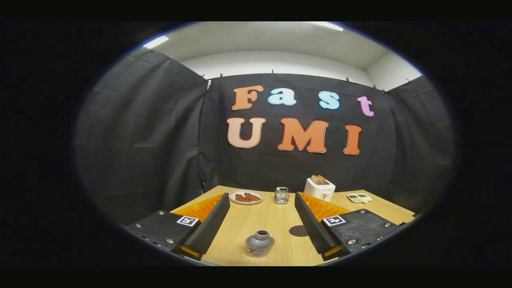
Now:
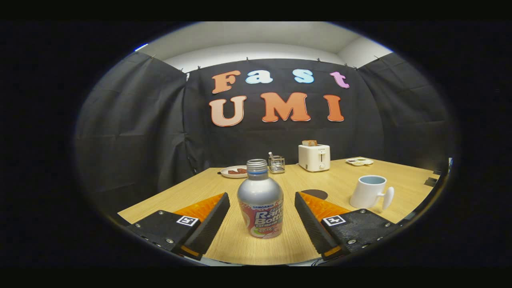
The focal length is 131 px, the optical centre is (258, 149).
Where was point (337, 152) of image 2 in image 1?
[342, 185]
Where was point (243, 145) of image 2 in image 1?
[255, 168]
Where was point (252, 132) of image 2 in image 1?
[265, 158]
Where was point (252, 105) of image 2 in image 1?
[270, 130]
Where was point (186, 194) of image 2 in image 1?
hidden
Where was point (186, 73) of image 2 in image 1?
[208, 80]
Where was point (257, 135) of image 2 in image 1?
[270, 161]
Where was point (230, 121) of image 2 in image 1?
[245, 143]
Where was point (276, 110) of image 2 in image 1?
[294, 139]
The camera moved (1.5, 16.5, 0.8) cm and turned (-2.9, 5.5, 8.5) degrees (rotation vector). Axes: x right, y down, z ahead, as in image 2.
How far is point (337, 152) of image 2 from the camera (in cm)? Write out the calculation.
In image 1: (342, 185)
Lens distortion: too large to triangulate
Estimated depth ≈ 92.1 cm
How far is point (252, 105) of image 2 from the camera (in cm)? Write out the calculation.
In image 1: (270, 130)
Lens distortion: too large to triangulate
Estimated depth ≈ 95.7 cm
